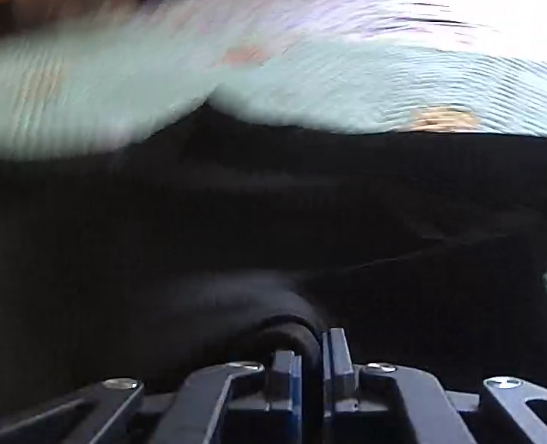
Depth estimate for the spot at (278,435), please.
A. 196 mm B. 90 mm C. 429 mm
B

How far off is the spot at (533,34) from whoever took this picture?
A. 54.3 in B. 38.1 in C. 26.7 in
B

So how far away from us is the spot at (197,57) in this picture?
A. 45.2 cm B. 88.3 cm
B

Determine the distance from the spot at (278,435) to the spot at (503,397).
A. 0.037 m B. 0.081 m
A

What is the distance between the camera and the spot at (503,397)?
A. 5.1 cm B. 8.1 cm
B

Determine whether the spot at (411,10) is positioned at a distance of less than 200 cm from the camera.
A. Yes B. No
A

